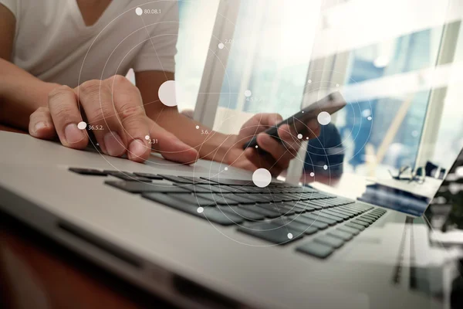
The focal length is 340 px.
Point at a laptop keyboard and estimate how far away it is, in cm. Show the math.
Location: (255, 207)
Edge pixels: (69, 170), (368, 225)
Apparent size = sqrt((368 - 69)**2 + (225 - 170)**2) = 304 px
Actual size ~ 12.6 cm
Depth = focal length * actual size / apparent size = 340 * 12.6 / 304 = 14.1 cm
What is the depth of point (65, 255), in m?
0.080
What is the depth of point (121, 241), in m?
0.075
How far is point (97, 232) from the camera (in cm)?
7.7
